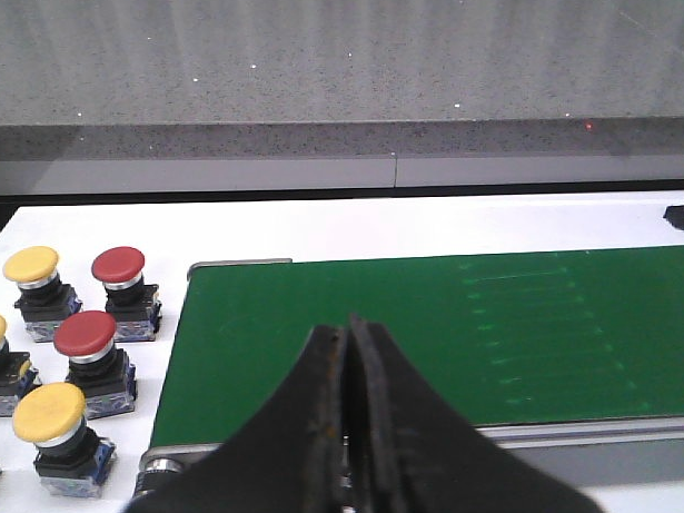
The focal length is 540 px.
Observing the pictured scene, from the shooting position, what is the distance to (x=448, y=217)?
1.903 ft

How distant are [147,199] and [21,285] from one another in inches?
8.62

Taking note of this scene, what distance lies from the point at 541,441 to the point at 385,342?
255mm

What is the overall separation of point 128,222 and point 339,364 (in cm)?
53.5

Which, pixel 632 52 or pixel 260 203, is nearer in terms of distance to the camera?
pixel 260 203

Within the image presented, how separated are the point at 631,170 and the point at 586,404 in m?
0.383

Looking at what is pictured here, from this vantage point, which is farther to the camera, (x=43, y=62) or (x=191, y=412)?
(x=43, y=62)

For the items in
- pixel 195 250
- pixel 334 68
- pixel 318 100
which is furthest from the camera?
pixel 334 68

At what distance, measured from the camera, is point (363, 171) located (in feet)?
1.946

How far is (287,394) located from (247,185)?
0.536 meters

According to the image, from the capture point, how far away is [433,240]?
0.549 metres

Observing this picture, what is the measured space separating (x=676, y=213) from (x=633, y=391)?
31.2 centimetres

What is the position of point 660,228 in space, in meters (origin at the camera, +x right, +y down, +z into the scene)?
(0.325, -0.029, 0.560)

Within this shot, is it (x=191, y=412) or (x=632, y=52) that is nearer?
(x=191, y=412)

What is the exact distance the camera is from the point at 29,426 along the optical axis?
0.308 m

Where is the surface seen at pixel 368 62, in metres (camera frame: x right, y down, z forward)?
(0.033, -0.240, 0.669)

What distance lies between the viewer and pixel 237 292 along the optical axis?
0.397m

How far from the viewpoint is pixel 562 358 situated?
13.71 inches

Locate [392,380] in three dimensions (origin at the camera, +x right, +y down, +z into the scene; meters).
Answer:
(0.008, 0.020, 0.088)

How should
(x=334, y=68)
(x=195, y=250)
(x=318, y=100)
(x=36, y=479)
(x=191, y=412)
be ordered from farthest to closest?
(x=334, y=68) → (x=318, y=100) → (x=195, y=250) → (x=36, y=479) → (x=191, y=412)

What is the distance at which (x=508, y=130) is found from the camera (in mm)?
555

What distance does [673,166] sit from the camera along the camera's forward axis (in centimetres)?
60.7

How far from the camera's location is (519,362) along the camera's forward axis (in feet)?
1.137
